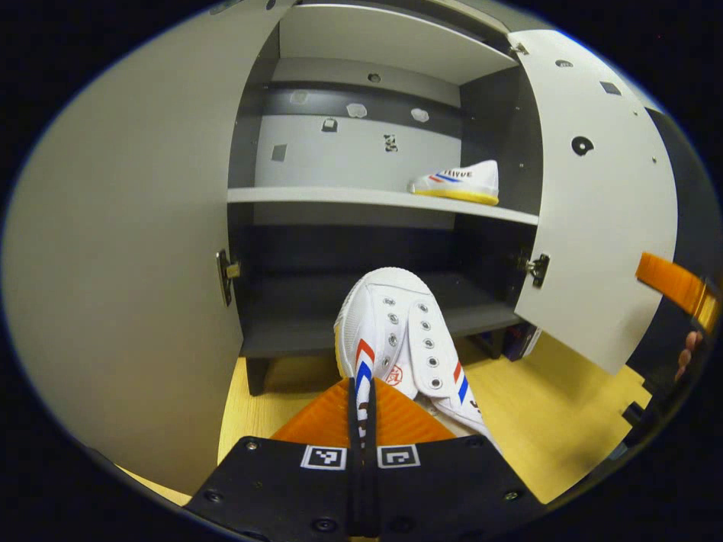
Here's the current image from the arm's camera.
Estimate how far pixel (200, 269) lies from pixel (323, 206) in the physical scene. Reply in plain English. The 3D distance between pixel (323, 206) and pixel (200, 269) comes to 35.4 cm.
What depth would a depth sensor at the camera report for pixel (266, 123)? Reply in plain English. Relative to the camera, pixel (266, 123) sits at a depth of 39.5 cm.
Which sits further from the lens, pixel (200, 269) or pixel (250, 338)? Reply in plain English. Between pixel (250, 338) and pixel (200, 269), the object deeper in the scene is pixel (250, 338).
